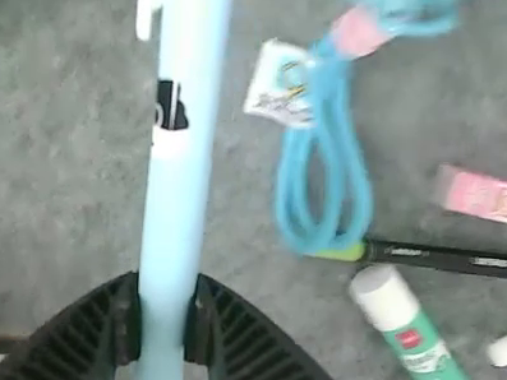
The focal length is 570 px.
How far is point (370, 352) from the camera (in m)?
0.263
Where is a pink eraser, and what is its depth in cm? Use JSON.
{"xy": [471, 194], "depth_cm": 22.7}
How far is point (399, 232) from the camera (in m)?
0.246
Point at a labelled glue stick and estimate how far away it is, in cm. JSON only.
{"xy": [378, 290], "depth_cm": 23.5}
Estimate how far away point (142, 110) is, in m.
0.221
